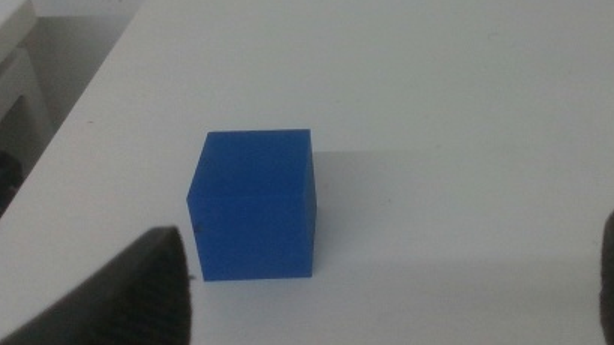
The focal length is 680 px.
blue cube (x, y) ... (254, 204)
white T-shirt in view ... 0
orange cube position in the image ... Not visible
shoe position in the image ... Not in view
